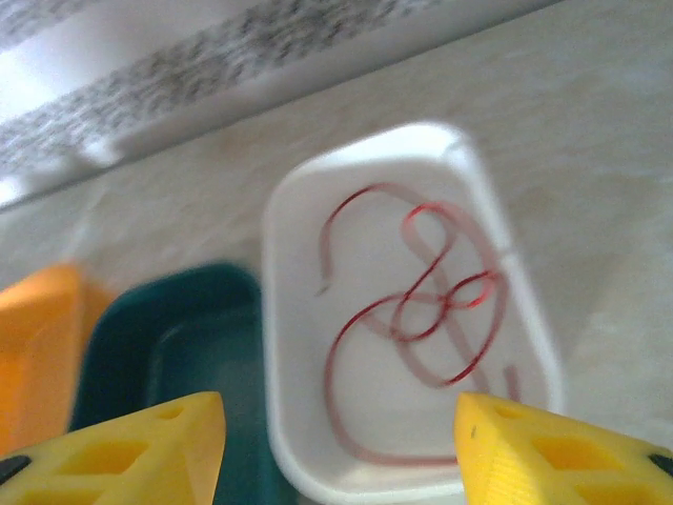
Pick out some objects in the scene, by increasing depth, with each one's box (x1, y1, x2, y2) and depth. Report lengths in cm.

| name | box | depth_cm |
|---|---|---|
| white plastic tray | [263, 123, 564, 504] | 28.8 |
| red wire | [320, 183, 508, 466] | 31.8 |
| dark green plastic tray | [70, 264, 297, 505] | 37.8 |
| orange plastic tray | [0, 265, 113, 456] | 45.0 |

